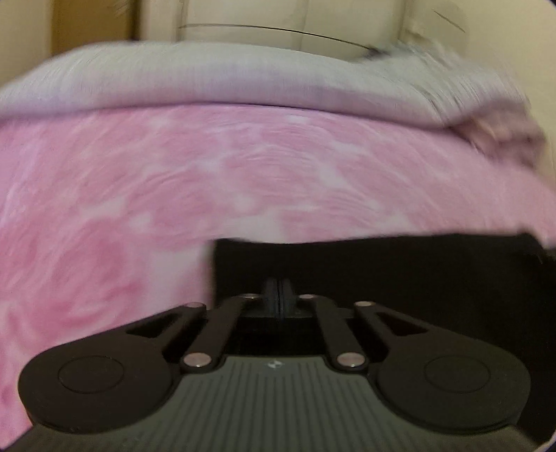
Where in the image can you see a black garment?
(402,278)

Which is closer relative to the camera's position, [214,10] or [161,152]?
[161,152]

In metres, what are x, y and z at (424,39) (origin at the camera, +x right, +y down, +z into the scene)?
(1.113, -1.401, 1.389)

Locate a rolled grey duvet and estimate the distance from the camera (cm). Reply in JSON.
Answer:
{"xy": [244, 78], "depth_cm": 48.5}

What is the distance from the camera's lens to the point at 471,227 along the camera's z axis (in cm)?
28.5

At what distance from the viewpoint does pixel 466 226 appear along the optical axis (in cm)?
28.5

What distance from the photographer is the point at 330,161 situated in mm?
361

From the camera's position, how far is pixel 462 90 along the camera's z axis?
58.6cm

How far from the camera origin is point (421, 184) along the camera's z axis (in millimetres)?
361

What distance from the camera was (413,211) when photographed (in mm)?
293

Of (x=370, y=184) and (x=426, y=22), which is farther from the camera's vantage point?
(x=426, y=22)

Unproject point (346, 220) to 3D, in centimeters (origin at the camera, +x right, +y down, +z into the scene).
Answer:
(6.8, -0.5, 25.7)

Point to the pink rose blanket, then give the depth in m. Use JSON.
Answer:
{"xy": [244, 172], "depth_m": 0.302}

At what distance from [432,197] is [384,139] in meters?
0.202

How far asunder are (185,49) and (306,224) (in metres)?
0.559

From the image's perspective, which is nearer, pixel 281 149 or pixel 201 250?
pixel 201 250

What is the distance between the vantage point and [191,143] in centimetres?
34.8

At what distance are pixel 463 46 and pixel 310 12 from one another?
1128 millimetres

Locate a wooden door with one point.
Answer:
(92, 21)

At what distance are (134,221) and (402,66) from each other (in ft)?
3.461

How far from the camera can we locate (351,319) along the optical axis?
0.090m

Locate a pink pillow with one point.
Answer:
(507, 137)
